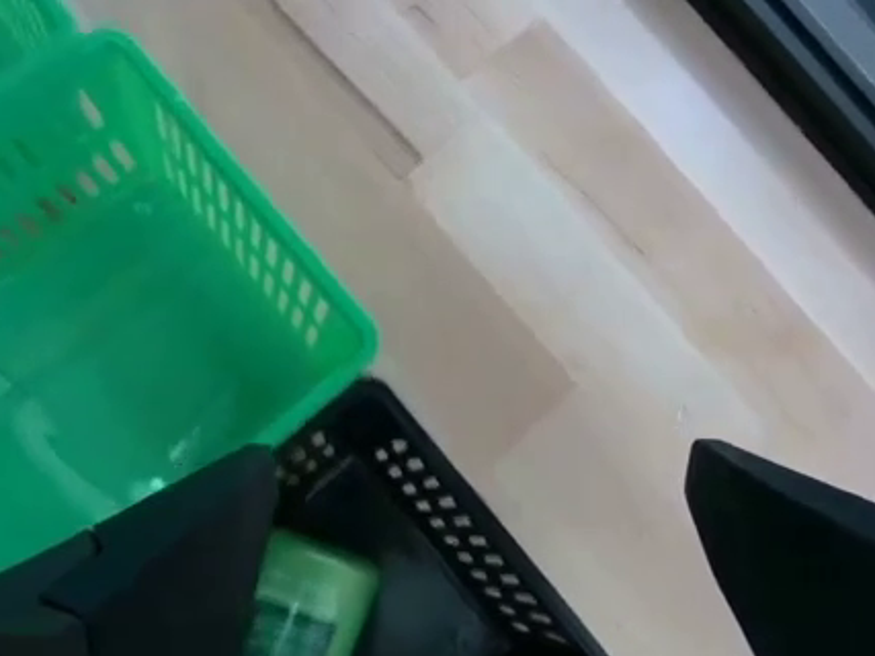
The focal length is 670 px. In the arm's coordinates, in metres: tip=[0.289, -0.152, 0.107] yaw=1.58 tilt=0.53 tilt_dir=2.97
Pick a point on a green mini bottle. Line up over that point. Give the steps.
Green mini bottle: at (283, 636)
Going straight down, the gripper lands at: (447, 479)
Error right in the picture: about -0.043 m
Error up in the picture: about -0.044 m
Picture right, in the arm's axes = (cos(yaw), sin(yaw)) = (cos(1.58), sin(1.58)) = (-0.009, 1.000)
Picture up, in the arm's axes = (-sin(yaw), cos(yaw)) = (-1.000, -0.009)
Move = error right * picture right + error up * picture up = -0.043 * (-0.009, 1.000) + (-0.044) * (-1.000, -0.009) = (0.044, -0.043) m
New position = tip + move = (0.289, -0.152) + (0.044, -0.043) = (0.333, -0.195) m
Distance to move = sqrt(0.044^2 + (-0.043)^2) = 0.062 m
Lined up before moving (within 0.02 m)? 0.062 >= 0.02, so no
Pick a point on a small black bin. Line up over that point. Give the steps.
Small black bin: at (457, 564)
Going straight down, the gripper lands at: (447, 479)
Error right in the picture: about 0.009 m
Error up in the picture: about -0.028 m
Picture right, in the arm's axes = (cos(yaw), sin(yaw)) = (cos(1.58), sin(1.58)) = (-0.009, 1.000)
Picture up, in the arm's axes = (-sin(yaw), cos(yaw)) = (-1.000, -0.009)
Move = error right * picture right + error up * picture up = 0.009 * (-0.009, 1.000) + (-0.028) * (-1.000, -0.009) = (0.028, 0.009) m
New position = tip + move = (0.289, -0.152) + (0.028, 0.009) = (0.317, -0.143) m
Distance to move = sqrt(0.028^2 + 0.009^2) = 0.029 m
Lined up before moving (within 0.02 m)? 0.029 >= 0.02, so no
